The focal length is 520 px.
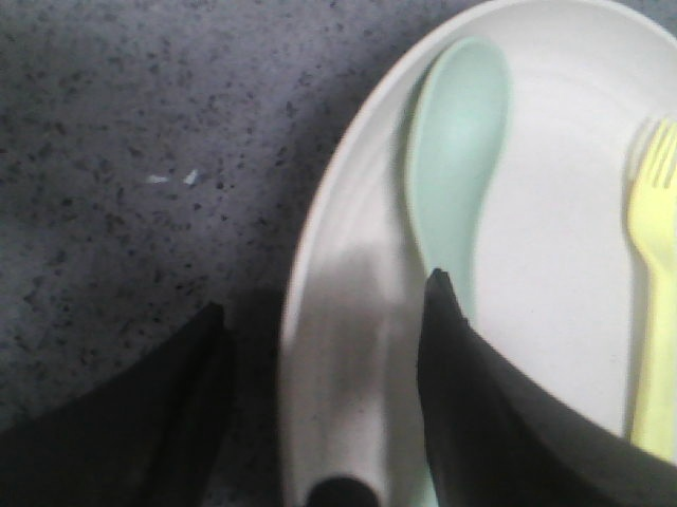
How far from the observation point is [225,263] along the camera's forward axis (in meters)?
0.14

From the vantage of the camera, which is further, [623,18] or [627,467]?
[623,18]

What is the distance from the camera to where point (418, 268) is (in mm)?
157

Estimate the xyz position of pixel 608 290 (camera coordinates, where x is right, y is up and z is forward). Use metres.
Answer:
(0.101, -0.023, 0.197)

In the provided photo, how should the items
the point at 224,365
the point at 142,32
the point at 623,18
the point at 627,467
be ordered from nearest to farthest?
the point at 627,467 → the point at 224,365 → the point at 142,32 → the point at 623,18

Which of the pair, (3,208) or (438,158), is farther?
(438,158)

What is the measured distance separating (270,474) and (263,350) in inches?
1.28

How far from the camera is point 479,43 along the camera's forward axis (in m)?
0.15

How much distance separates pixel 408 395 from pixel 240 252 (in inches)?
2.59

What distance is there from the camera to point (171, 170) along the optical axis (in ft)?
0.44

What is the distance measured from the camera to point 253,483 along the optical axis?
0.14 meters

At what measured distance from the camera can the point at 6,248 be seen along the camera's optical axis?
4.57 inches

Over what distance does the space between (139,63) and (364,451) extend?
12.0 cm

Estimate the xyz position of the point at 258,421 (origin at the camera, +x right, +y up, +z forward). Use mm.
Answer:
(-22, -51, 139)

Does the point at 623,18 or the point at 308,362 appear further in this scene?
the point at 623,18

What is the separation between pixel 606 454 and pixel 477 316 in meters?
0.10

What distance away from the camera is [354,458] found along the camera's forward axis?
0.14 meters

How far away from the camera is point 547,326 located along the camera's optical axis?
18.3cm

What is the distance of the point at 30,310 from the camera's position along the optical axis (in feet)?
0.38

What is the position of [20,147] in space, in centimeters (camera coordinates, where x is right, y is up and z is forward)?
(-7.3, 1.9, 11.9)

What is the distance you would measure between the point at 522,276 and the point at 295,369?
8.9cm

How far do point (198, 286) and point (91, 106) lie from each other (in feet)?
0.17

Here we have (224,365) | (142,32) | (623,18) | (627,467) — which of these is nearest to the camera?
(627,467)
